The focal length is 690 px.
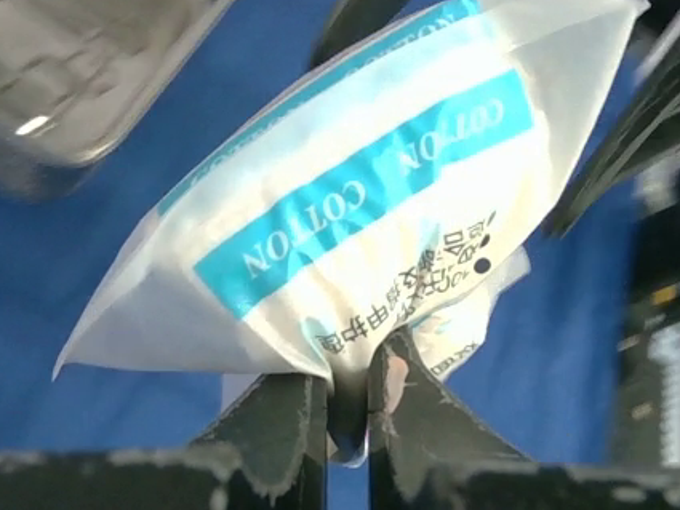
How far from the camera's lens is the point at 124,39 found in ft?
1.388

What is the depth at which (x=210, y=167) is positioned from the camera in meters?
0.106

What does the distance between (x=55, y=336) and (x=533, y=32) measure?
0.995ft

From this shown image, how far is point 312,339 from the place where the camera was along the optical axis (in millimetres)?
105

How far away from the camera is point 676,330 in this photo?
630mm

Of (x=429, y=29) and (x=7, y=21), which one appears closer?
(x=429, y=29)

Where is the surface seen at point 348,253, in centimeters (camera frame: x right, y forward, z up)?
(0.1, 10.4, 0.0)

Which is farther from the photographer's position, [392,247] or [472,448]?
[392,247]

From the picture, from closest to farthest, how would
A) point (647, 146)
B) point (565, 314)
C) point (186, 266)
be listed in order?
point (186, 266) → point (647, 146) → point (565, 314)

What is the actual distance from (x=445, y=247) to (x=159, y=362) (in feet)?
0.161

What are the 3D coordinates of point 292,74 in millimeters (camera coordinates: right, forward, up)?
(-34, 492, 129)

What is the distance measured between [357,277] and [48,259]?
0.964ft

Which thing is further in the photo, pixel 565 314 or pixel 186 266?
pixel 565 314

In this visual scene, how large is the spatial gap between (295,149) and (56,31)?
35.5cm

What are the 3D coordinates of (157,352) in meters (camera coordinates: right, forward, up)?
(-0.029, 0.110, -0.015)

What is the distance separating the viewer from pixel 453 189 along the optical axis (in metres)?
0.107

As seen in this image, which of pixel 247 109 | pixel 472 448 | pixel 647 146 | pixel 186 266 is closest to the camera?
pixel 472 448

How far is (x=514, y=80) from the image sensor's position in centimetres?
10.6

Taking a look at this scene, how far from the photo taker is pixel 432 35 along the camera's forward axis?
0.347 feet

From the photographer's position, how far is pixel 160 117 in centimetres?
42.2

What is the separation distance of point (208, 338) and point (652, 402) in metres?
0.552

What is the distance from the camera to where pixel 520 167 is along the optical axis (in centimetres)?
11.2
